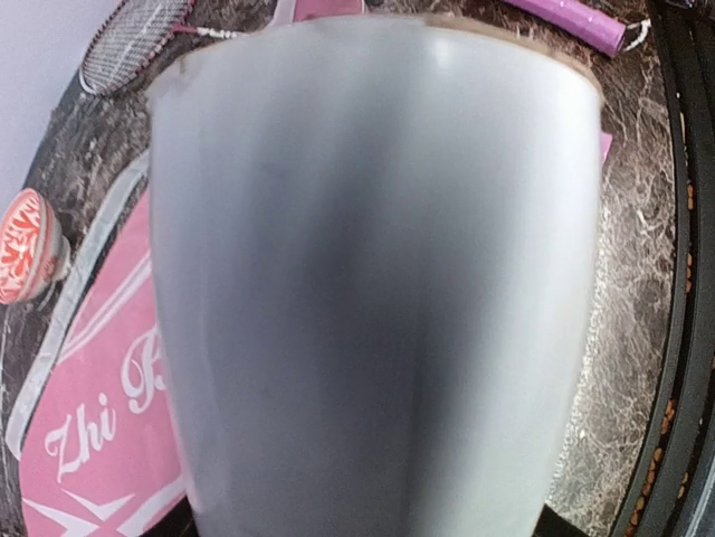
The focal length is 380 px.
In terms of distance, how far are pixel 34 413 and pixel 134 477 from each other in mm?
152

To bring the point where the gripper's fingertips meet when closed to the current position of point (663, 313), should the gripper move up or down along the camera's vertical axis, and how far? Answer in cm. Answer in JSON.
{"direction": "up", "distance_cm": 2.9}

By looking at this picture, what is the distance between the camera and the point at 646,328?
0.17 metres

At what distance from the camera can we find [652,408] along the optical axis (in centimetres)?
16.0

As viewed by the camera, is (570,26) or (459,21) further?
(459,21)

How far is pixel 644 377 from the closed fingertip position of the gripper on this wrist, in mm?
181

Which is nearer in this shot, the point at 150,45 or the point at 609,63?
the point at 609,63

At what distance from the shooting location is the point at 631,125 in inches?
7.67

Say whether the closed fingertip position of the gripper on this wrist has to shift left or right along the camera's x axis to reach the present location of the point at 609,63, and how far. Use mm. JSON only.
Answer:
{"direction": "right", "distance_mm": 189}

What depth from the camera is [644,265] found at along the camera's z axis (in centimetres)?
17.8

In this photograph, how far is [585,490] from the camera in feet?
0.53

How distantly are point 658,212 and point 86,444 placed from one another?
46.7 centimetres

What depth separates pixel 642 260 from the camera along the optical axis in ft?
0.59

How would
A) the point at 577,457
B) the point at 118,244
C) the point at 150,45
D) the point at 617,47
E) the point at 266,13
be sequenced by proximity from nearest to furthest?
the point at 577,457
the point at 617,47
the point at 118,244
the point at 266,13
the point at 150,45

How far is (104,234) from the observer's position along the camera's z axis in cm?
30.1

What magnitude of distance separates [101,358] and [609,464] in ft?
1.20

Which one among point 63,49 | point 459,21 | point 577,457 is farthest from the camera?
point 63,49

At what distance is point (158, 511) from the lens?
0.22 m

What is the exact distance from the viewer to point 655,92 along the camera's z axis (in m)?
0.19

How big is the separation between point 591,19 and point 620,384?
243 millimetres

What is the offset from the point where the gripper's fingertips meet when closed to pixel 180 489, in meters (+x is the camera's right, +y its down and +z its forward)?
(-0.120, 0.099, 0.129)

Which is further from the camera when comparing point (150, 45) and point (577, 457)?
point (150, 45)

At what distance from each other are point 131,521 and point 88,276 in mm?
220

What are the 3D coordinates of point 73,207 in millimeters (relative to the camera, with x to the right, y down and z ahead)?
(-293, -67, 333)

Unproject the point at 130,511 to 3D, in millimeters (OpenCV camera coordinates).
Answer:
(-177, 196, 234)

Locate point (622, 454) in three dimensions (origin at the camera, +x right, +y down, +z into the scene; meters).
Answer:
(0.155, 0.104, 0.160)

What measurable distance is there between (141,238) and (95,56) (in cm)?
37.2
